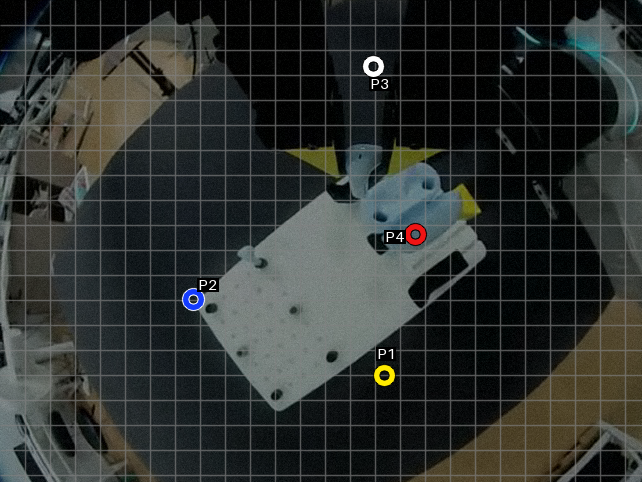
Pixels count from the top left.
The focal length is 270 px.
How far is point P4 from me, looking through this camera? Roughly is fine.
129 mm
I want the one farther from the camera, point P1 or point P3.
point P3
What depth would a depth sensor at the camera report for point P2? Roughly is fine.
294 mm
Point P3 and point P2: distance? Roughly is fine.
373 mm
